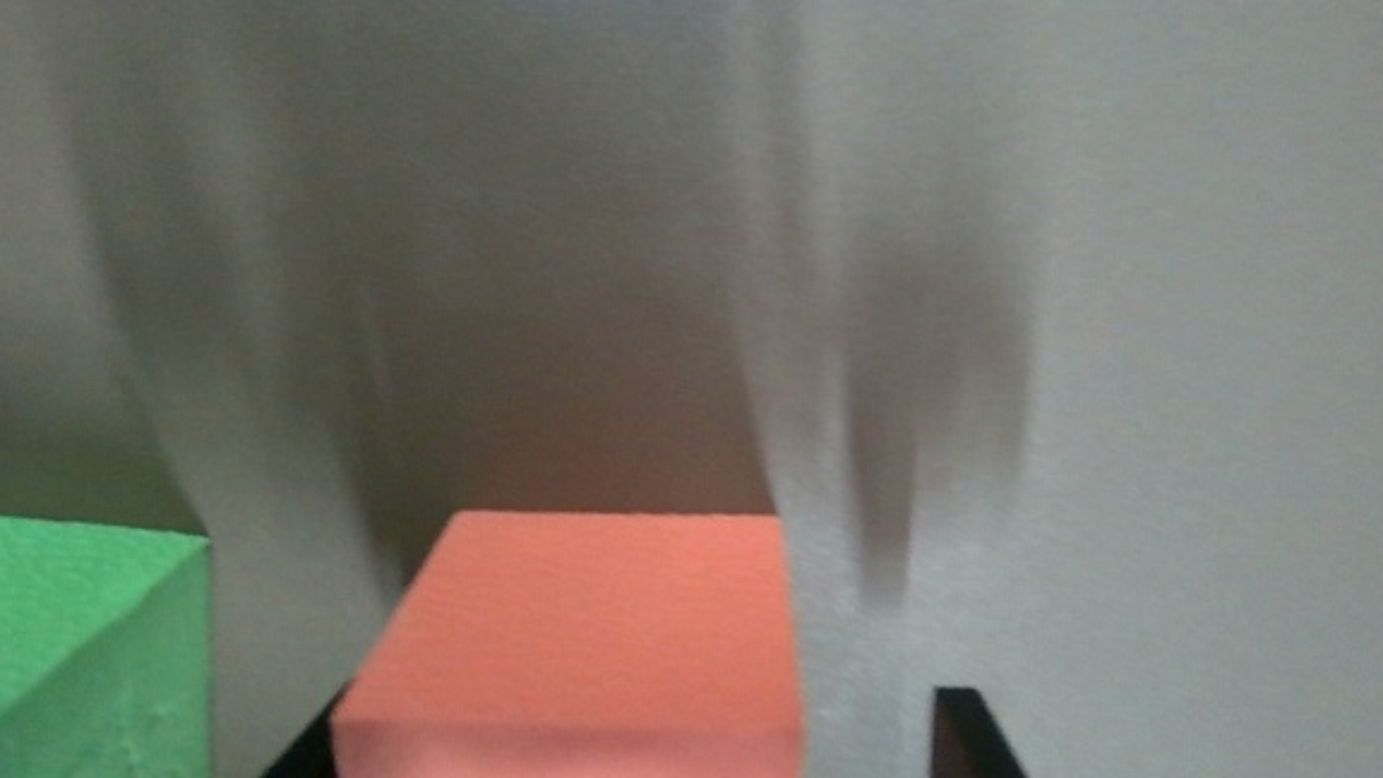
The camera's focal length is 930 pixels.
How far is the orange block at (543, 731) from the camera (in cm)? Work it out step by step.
Physical size ≈ 5.7 cm
Opposite edges: (332, 731), (800, 731)
Apparent size = 800 - 332 = 468 px
Depth = focal length * physical size / apparent size = 930 * 5.7 / 468 = 11.3 cm
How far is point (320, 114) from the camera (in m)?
0.150
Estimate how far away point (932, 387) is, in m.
0.164
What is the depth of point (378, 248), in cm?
15.6
